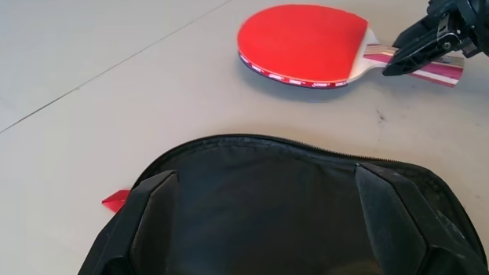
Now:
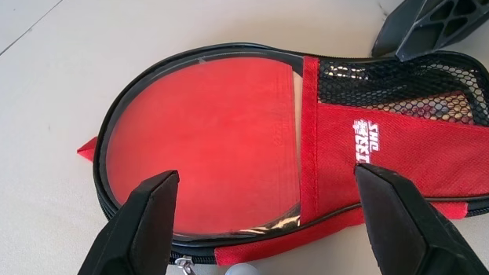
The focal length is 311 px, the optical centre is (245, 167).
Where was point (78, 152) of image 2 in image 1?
[103, 202]
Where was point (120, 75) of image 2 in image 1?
[147, 142]
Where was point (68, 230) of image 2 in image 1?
hidden
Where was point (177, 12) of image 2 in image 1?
[203, 97]
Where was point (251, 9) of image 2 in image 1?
[265, 103]
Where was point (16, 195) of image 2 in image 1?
[37, 237]
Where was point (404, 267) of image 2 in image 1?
on the gripper
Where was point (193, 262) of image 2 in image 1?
out of view
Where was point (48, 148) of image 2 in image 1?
[73, 197]
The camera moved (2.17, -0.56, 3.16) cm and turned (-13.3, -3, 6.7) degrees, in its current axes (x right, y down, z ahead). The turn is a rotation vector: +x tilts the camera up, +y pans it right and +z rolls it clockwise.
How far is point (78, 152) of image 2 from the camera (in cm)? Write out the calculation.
Same point in image 1: (103, 202)
Lens distortion: small
Without the rotation = (103, 202) rotated by (13.3, 3, -6.7) degrees = (124, 145)
Disparity in x = 124 - 78 = 46 px
Pixels from centre = 124 - 245 = -121 px
Depth = (focal length × move right - pixels from centre × move ahead) / disparity = (311 × 2.17 - (-121) × 3.16) / 46 = (674.87 - (-382.36)) / 46 = 1057.23 / 46 = 23.0 cm
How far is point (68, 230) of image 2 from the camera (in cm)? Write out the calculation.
Same point in image 1: hidden, so can't triangulate
Depth by eye ≈ 20.7 cm
